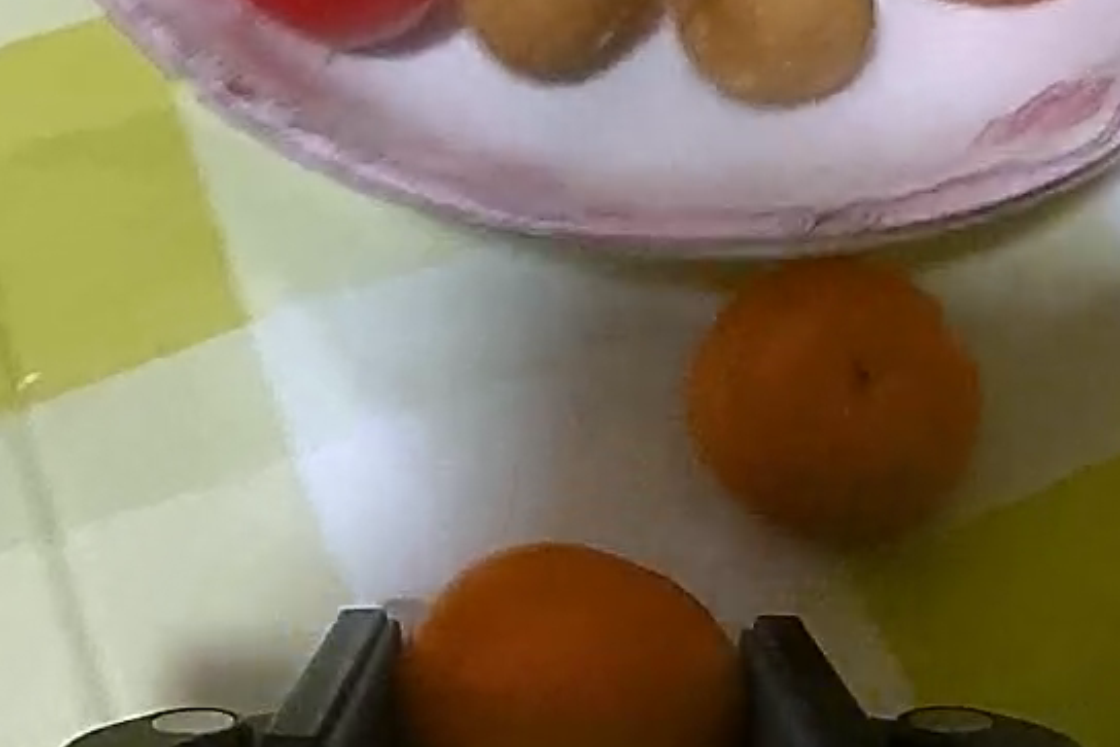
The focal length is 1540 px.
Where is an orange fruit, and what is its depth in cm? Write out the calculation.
Position in the image: (830, 389)
Edges: (716, 318), (958, 479)
Apparent size = √((958 − 716)² + (479 − 318)²) = 291 px
Real size ≈ 3.2 cm
Distance = focal length × real size / apparent size = 1540 × 3.2 / 291 = 16.9 cm
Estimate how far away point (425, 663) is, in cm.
14.0
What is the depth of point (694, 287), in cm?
19.4
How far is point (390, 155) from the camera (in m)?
0.168
